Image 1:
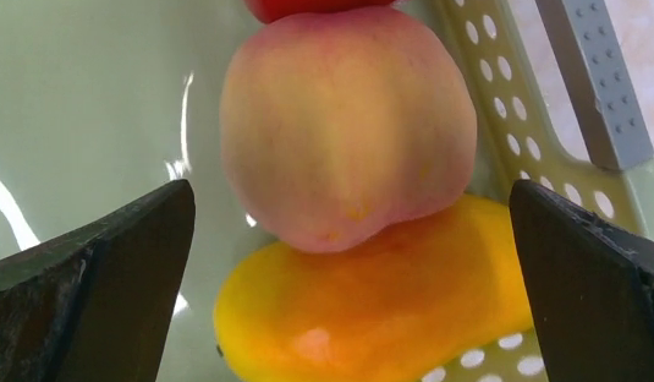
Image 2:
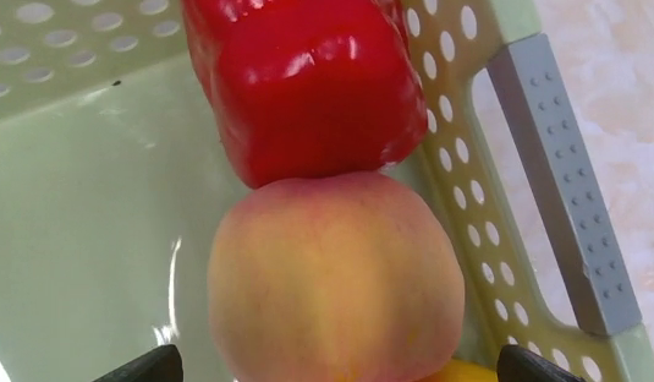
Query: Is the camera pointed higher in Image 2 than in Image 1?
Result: yes
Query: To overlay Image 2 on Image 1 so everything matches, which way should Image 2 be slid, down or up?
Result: up
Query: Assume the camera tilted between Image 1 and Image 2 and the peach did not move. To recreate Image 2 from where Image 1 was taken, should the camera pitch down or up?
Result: up
